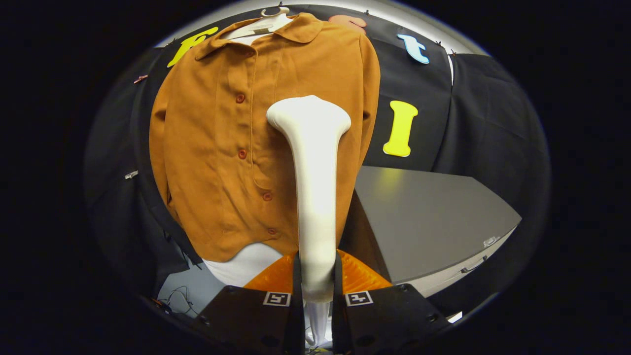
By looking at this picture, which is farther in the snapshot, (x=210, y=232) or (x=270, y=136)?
(x=210, y=232)

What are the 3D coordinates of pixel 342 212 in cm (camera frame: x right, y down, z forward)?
(3.8, 5.3, 25.7)

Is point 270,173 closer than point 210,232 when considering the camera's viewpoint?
Yes

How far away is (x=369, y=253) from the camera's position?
176mm

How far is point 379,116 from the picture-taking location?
0.627 metres

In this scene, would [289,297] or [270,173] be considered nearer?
[289,297]

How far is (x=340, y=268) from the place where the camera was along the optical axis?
0.104 metres

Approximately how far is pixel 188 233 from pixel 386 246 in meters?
0.378

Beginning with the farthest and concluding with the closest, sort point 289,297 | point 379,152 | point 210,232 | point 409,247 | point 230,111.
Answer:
point 379,152 > point 210,232 > point 230,111 > point 409,247 > point 289,297

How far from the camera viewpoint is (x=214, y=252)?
0.274 metres

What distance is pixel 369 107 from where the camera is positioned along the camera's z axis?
8.21 inches

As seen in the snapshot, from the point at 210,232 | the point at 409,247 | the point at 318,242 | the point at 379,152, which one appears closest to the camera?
the point at 318,242

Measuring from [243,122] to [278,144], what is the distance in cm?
6.8

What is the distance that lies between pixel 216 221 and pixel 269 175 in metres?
0.157

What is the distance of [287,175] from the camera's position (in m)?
0.239

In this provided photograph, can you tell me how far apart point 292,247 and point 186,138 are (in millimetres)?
303

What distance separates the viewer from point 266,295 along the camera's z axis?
0.206ft

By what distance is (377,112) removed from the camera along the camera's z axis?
0.617m

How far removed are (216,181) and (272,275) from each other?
22.0 cm

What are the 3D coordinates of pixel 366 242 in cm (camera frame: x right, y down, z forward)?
(6.2, 8.7, 19.3)

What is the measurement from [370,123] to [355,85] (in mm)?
73

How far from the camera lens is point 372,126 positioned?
0.774ft

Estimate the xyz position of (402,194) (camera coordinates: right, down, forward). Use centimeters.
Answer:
(14.9, 2.0, 26.4)
